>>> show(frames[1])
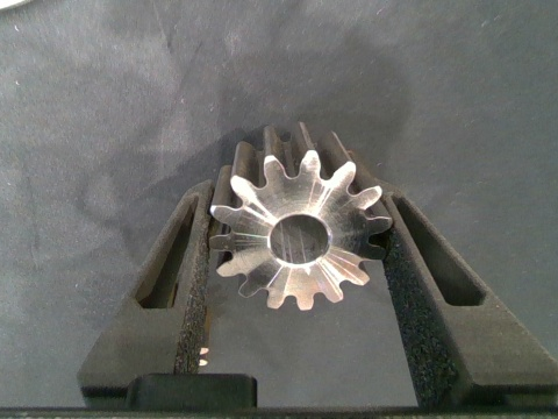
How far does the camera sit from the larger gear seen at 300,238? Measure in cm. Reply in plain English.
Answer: 10.5 cm, roughly.
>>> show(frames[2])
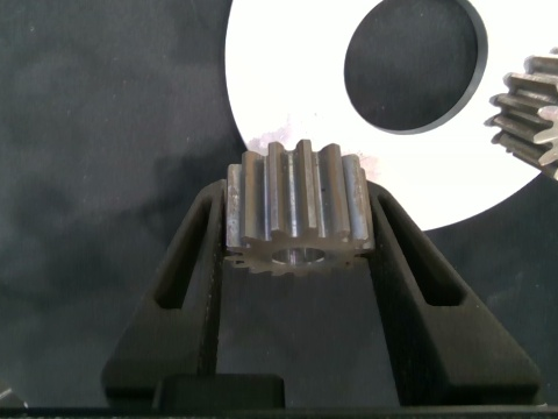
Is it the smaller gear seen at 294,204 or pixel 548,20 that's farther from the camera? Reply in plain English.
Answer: I think pixel 548,20.
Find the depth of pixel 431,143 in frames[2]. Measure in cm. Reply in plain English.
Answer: Maybe 15.3 cm.
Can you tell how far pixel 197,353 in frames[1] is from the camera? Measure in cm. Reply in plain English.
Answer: Roughly 8.5 cm from the viewpoint.
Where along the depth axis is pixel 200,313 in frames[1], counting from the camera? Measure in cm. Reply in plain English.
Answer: That's 8.9 cm.
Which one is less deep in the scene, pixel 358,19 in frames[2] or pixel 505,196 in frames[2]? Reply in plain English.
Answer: Pixel 358,19 in frames[2] sits closer.
